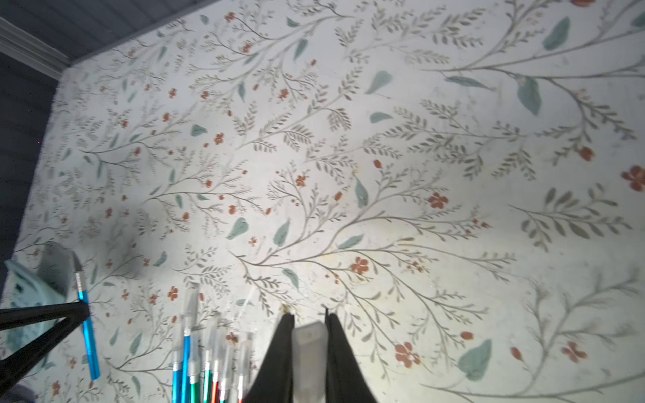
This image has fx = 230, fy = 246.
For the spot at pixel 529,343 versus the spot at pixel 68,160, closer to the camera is the spot at pixel 529,343.
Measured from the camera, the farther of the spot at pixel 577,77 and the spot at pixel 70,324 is the spot at pixel 70,324.
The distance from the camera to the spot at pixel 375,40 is 25.8 centimeters.
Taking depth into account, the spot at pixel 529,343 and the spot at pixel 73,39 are 91.4 centimeters apart.
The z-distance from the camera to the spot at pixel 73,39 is 52.5 centimeters.
